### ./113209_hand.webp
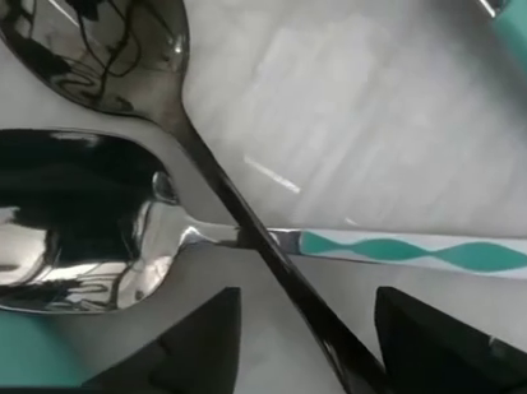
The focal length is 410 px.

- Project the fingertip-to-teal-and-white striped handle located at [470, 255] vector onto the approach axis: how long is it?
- 7mm or so.
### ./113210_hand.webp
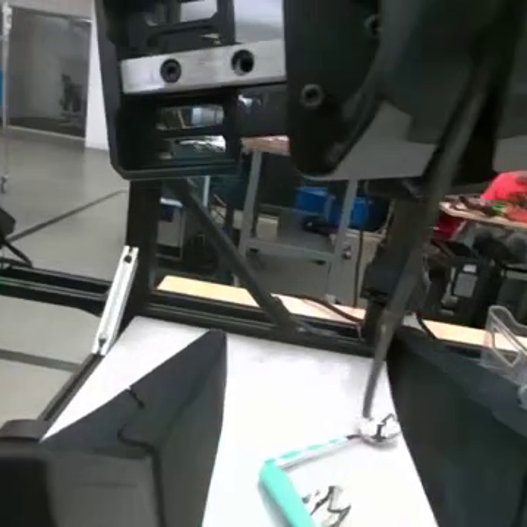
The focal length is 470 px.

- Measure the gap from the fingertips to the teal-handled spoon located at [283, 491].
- That's about 329mm.
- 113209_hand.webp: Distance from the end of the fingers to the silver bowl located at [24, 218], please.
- Estimated at 68mm.
